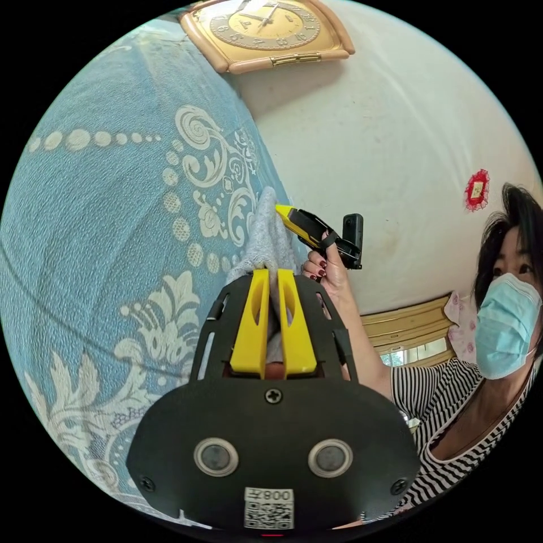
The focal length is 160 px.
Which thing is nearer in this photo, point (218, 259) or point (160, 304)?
point (160, 304)

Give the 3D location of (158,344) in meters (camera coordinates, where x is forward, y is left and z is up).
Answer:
(0.072, 0.066, -0.039)

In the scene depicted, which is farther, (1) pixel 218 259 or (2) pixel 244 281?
(1) pixel 218 259

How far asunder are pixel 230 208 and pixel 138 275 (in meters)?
0.126

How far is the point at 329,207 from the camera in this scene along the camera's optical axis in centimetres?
51.9

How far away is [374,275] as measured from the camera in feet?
2.806

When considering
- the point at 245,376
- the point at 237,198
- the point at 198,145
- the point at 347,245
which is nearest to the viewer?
the point at 245,376

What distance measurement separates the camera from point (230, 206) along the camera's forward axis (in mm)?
166

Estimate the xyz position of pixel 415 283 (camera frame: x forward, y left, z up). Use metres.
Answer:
(0.910, -1.073, -0.054)

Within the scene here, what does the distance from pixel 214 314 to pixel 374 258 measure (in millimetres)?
863

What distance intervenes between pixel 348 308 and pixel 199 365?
24.5 cm

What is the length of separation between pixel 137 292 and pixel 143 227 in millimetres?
38

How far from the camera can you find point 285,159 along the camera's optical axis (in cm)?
38.7

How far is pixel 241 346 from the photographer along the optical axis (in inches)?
2.71

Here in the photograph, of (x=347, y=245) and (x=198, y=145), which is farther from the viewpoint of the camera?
(x=347, y=245)

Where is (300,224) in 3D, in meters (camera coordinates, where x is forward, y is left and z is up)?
(0.232, -0.040, 0.080)

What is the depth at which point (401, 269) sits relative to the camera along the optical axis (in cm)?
79.0

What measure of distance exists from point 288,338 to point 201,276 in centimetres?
8.2

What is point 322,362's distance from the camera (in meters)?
0.062

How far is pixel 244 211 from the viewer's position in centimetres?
19.7

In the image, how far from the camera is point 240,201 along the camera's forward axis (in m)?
0.191

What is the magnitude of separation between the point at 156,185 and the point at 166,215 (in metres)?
0.023

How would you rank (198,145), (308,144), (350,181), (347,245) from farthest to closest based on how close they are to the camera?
(350,181), (308,144), (347,245), (198,145)
